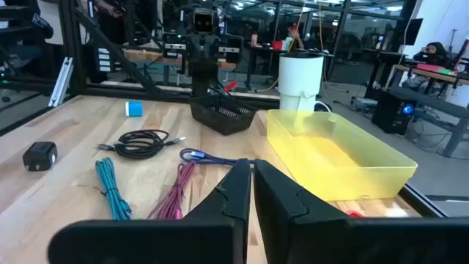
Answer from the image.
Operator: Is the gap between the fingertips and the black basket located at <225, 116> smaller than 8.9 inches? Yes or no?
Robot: no
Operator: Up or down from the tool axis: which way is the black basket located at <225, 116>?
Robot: down
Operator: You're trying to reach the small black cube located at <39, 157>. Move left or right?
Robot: left
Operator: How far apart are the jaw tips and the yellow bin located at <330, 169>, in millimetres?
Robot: 270 millimetres
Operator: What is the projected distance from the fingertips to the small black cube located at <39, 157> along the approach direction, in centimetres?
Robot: 22.8 centimetres
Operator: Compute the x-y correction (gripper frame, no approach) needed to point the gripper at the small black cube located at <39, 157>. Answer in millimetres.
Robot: left by 307 millimetres / down by 108 millimetres
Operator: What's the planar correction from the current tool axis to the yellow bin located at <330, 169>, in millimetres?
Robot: right by 128 millimetres / down by 117 millimetres
